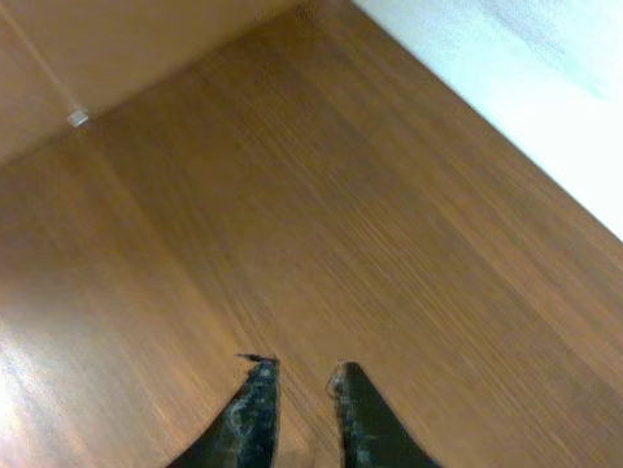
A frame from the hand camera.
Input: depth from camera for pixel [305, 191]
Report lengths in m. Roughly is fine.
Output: 0.51 m
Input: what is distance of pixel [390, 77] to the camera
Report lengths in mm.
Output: 585 mm
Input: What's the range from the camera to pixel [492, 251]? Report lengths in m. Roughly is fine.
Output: 0.49 m
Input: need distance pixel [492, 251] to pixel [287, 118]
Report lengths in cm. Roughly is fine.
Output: 30 cm
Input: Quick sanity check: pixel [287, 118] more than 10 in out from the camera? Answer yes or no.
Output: yes
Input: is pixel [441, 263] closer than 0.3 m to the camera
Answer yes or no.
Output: no
